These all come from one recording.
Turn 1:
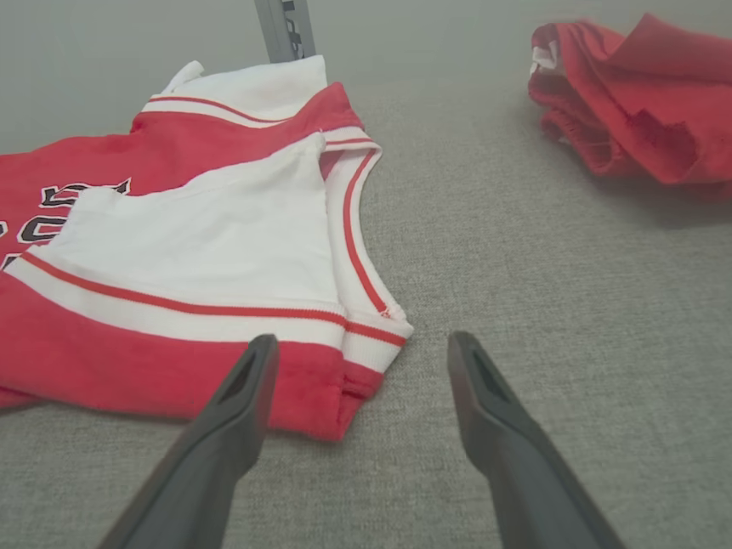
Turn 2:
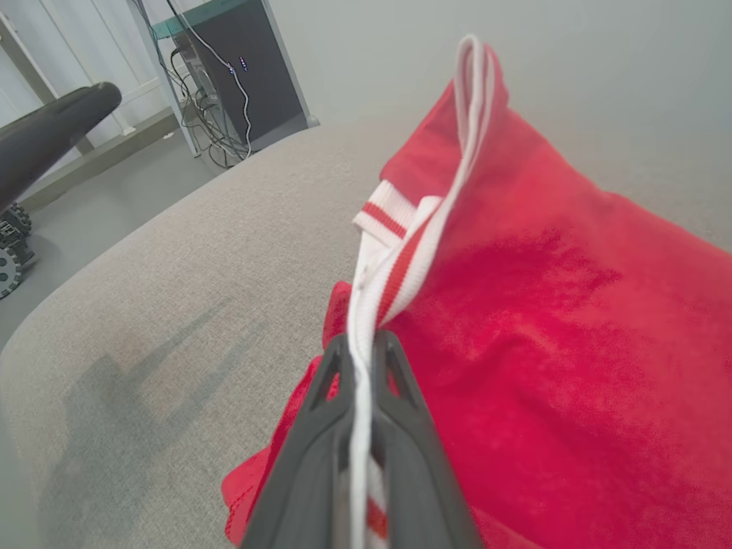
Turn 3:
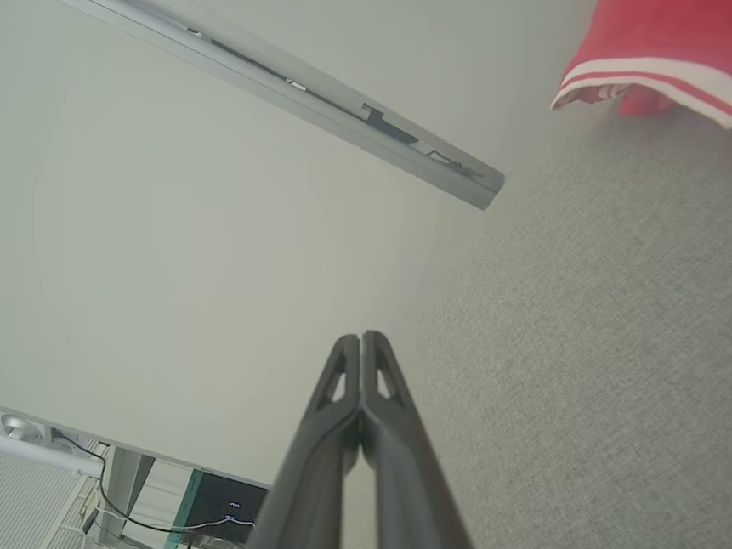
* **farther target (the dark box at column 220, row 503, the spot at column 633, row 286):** The dark box at column 220, row 503
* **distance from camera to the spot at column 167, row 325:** 890 millimeters
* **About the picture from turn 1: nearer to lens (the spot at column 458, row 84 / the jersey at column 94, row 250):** The jersey at column 94, row 250
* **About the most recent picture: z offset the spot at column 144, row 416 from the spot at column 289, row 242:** 253 millimeters
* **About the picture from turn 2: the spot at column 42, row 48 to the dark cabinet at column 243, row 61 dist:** 1091 millimeters
